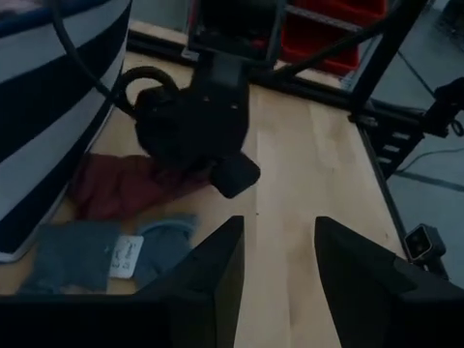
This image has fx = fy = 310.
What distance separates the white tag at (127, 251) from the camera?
13.8 in
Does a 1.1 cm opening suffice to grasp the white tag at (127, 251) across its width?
No
